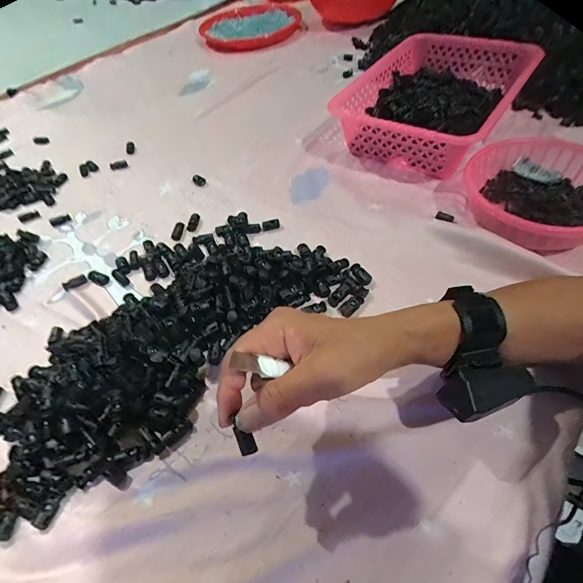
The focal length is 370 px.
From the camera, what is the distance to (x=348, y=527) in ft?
0.91

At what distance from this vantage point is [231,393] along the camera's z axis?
0.25 metres

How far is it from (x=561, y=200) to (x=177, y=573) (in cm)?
53.2

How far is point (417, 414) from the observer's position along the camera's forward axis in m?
0.32

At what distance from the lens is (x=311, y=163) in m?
0.56

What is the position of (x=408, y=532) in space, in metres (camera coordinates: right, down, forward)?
(0.084, 0.174, 0.270)

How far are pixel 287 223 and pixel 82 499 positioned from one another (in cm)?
36.1

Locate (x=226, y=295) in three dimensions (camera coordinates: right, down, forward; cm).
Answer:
(-6.8, 0.4, 39.4)

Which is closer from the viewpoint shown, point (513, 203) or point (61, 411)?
point (61, 411)

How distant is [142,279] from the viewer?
45.1 centimetres

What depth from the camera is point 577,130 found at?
21.52 inches

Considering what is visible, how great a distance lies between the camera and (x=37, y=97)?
2.566 ft

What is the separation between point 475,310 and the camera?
281 mm

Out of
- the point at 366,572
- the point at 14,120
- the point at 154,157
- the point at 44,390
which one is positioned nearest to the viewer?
the point at 366,572

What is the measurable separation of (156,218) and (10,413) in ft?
0.94

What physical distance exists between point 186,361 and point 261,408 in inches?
5.70

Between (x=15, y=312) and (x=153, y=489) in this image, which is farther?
(x=15, y=312)

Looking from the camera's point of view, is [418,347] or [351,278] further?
[351,278]

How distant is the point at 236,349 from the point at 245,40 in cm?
86.0

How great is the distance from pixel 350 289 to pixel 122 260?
287mm

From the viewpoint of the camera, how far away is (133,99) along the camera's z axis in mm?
739

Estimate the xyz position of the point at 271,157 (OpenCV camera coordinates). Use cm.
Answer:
(-3.1, -20.8, 58.2)

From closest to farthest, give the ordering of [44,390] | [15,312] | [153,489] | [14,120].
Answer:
[153,489] < [44,390] < [15,312] < [14,120]
